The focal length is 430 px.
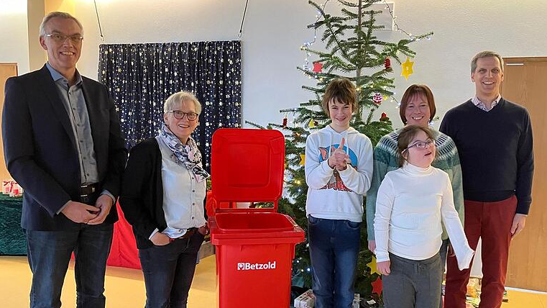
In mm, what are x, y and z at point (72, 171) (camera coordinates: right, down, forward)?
(-890, 78, 1917)

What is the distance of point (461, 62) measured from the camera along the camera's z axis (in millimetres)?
4002

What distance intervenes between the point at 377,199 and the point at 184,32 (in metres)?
3.71

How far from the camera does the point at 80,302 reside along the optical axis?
2089mm

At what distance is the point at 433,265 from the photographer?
203cm

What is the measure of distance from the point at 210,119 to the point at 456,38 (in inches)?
105

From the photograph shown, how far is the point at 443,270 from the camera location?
7.14ft

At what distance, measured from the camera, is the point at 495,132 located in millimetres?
2415

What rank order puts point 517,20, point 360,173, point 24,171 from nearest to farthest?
1. point 24,171
2. point 360,173
3. point 517,20

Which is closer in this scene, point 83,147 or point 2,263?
point 83,147

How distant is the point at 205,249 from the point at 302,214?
1753 mm

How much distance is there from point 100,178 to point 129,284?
6.77 feet

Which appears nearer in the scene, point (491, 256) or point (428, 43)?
point (491, 256)

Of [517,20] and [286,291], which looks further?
[517,20]

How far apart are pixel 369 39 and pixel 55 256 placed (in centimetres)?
241

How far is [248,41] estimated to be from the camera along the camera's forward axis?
478 cm

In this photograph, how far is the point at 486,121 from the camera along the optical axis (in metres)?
2.43

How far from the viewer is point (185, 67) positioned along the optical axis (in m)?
4.95

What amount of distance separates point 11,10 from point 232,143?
17.1 ft

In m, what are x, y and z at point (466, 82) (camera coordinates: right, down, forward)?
(1.80, -0.66, 4.01)

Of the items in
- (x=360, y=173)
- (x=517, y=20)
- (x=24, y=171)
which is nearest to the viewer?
(x=24, y=171)

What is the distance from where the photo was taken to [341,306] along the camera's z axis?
2.26 m

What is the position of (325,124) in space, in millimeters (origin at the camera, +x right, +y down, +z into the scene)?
(380, -211, 3125)
